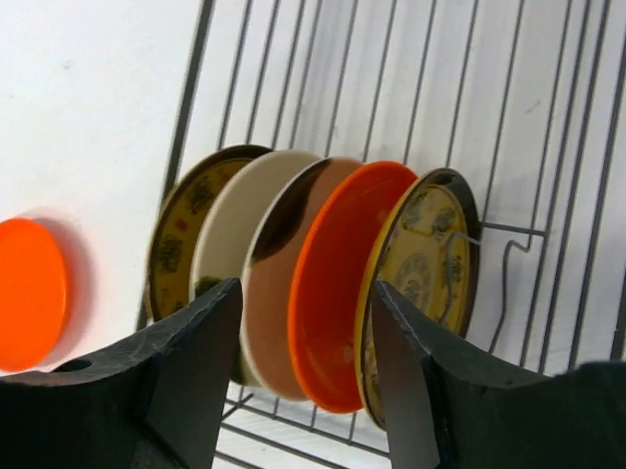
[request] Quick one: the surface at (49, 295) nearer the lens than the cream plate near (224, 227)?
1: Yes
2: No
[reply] 2
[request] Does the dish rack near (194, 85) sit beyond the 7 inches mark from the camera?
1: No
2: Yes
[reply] 2
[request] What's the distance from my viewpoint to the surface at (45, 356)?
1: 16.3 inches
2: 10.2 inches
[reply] 1
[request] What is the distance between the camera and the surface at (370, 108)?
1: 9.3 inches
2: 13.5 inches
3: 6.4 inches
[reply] 2
